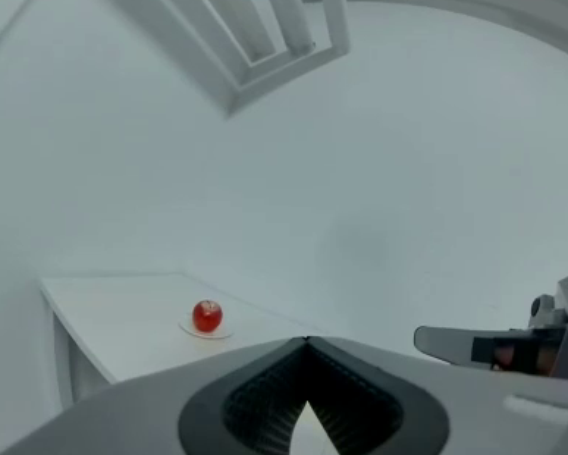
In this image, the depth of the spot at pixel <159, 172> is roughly 78 centimetres.
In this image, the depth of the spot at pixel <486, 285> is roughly 58 centimetres.
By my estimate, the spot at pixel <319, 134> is 87 centimetres from the camera.
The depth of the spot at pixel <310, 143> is 88 centimetres.
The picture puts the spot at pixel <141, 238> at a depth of 77 centimetres.
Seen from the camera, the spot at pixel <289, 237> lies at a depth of 85 centimetres.
